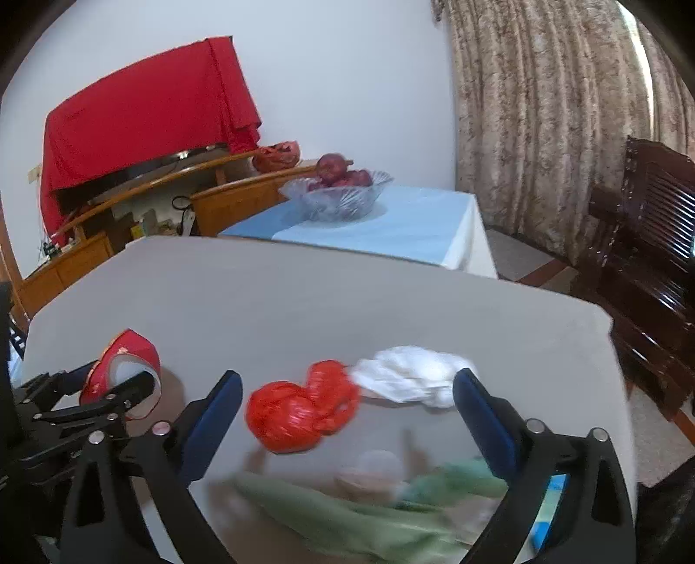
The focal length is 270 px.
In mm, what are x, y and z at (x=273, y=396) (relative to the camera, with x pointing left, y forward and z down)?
(50, 166, 68)

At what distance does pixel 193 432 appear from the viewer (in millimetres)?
65

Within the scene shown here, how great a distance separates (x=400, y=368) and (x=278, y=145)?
1.351m

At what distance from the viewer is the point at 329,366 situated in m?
0.185

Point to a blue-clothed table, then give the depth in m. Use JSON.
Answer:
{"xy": [391, 230], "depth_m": 0.511}

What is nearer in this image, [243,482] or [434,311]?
[243,482]

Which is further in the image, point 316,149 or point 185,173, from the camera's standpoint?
point 316,149

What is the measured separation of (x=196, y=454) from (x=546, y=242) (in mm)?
2132

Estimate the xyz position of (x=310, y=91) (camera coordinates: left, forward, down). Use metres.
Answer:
(0.243, 1.329, -1.314)

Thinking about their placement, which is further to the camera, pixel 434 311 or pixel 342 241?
pixel 342 241

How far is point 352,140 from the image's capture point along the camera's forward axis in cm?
164.3

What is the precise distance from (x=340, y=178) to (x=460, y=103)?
2.076 meters

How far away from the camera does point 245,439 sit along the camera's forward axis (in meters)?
0.175

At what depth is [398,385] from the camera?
17.8 cm

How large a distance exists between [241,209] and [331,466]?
47.13 inches

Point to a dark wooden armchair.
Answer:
[643, 243]

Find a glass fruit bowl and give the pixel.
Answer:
[339,195]

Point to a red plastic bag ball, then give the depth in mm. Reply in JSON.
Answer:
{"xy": [304, 408], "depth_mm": 159}

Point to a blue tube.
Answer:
(550,503)

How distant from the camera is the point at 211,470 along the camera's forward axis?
0.149 metres

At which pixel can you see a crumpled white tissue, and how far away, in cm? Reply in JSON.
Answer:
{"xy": [413, 382], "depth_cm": 17.6}

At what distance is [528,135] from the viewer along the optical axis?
1.319 m

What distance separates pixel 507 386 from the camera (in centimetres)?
19.0
